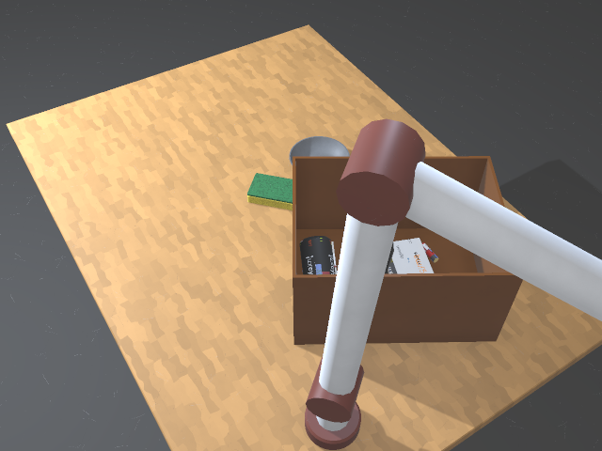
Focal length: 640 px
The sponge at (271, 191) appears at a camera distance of 149 centimeters.
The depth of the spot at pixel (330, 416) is 103 centimeters.
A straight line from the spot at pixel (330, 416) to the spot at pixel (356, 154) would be 54 centimeters long.
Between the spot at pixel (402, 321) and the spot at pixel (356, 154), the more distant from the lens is the spot at pixel (402, 321).
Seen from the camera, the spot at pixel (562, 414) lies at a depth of 210 centimeters.
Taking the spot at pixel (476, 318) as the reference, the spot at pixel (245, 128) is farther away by 49 centimeters.
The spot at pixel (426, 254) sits 139 centimeters from the camera.
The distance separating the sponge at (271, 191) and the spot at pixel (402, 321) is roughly 47 centimeters.
